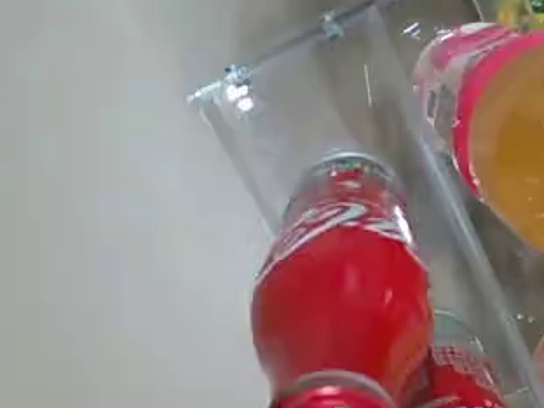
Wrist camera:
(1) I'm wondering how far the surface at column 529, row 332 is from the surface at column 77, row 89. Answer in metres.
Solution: 0.346 m
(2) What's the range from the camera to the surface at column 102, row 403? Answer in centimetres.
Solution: 50.5 cm
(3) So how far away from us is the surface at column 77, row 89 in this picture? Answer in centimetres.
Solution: 44.4 cm
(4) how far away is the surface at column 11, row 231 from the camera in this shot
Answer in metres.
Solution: 0.472 m
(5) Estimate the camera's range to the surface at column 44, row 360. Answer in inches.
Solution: 19.6 in
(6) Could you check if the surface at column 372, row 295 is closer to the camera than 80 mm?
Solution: no
